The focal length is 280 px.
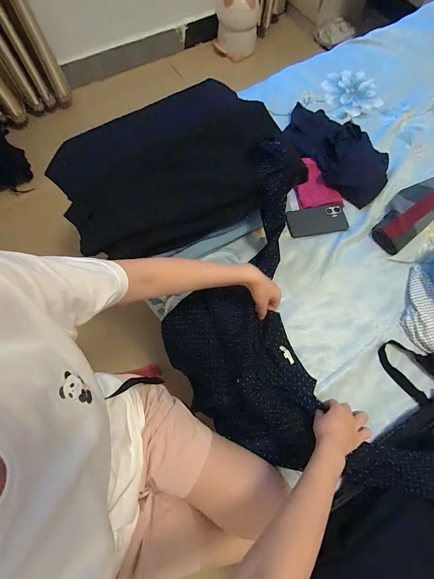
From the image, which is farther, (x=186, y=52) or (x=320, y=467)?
(x=186, y=52)

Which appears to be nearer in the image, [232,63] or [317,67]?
[317,67]

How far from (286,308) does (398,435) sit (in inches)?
13.07

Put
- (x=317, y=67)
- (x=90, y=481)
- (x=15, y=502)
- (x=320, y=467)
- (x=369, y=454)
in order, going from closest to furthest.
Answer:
(x=15, y=502), (x=90, y=481), (x=320, y=467), (x=369, y=454), (x=317, y=67)

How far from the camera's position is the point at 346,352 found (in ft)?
2.095

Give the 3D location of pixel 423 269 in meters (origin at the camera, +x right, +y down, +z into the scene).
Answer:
(0.527, -0.052, 0.709)

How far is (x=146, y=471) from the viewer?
0.484 metres

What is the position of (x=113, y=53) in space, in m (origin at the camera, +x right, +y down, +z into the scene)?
(-0.596, -1.378, 1.651)

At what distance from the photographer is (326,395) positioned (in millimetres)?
602

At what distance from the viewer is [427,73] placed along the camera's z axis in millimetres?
947

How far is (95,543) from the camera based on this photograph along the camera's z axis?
25.8 centimetres

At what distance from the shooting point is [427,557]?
46.4 cm

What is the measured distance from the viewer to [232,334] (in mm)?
618

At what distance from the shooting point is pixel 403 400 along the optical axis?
23.24 inches

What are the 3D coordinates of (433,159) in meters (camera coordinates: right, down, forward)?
(0.651, -0.390, 0.828)

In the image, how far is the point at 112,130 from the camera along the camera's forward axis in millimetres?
744

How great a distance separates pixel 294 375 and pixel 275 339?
82mm

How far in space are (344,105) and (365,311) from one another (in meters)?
0.715

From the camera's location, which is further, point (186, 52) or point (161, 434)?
point (186, 52)

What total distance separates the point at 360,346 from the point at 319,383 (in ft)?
0.432

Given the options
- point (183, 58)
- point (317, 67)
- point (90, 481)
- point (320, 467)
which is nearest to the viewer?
point (90, 481)

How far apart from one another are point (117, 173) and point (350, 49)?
98.4 cm

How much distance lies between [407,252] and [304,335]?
375mm
